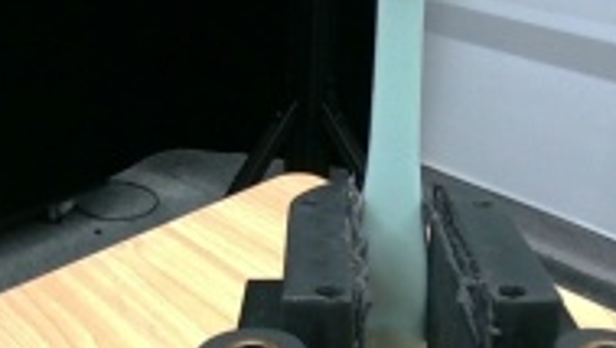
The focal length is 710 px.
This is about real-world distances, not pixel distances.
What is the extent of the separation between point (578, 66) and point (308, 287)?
1.481 m

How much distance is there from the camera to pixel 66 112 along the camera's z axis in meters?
1.438

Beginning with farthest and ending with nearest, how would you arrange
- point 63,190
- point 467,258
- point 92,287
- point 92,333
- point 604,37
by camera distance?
1. point 63,190
2. point 604,37
3. point 92,287
4. point 92,333
5. point 467,258

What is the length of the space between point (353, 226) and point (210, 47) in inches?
59.46

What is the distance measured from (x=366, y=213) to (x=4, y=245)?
1.637 m

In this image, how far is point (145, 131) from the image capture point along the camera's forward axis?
1.570 m

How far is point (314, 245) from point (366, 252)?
0.059 ft

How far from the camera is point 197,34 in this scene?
1530 mm

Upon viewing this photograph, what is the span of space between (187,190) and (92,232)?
0.932 ft

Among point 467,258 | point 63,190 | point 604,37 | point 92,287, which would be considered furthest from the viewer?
point 63,190

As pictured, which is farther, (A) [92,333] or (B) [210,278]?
(B) [210,278]

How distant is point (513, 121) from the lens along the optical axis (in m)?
1.564

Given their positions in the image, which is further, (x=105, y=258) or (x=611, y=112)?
(x=611, y=112)

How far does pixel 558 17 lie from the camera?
1.431 metres

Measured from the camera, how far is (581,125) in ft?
4.791

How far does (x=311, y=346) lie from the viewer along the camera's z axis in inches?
3.00

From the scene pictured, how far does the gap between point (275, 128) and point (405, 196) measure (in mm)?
1468

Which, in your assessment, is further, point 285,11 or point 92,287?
point 285,11

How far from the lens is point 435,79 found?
1.672 meters

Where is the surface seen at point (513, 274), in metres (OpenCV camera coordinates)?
(0.023, 0.012, 0.079)

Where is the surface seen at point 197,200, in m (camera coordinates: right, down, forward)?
(-0.277, 0.067, 1.794)

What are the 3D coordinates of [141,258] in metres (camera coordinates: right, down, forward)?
(-0.110, 0.057, 0.473)

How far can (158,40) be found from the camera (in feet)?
4.877
